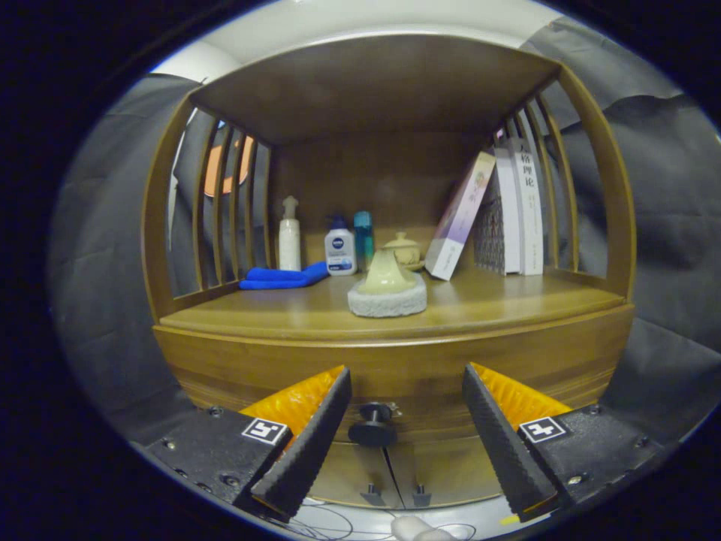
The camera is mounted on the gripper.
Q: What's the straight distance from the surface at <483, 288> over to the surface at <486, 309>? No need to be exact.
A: Estimated: 0.09 metres.
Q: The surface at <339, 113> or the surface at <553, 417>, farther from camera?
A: The farther one is the surface at <339, 113>.
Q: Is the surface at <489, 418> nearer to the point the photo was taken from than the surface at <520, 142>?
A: Yep
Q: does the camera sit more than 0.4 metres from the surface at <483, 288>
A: Nope
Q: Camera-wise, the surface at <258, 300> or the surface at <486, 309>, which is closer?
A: That's the surface at <486, 309>.
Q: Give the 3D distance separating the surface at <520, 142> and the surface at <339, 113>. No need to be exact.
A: About 0.34 metres, straight-line.
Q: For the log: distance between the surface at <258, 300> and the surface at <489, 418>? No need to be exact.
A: That's roughly 0.31 metres.
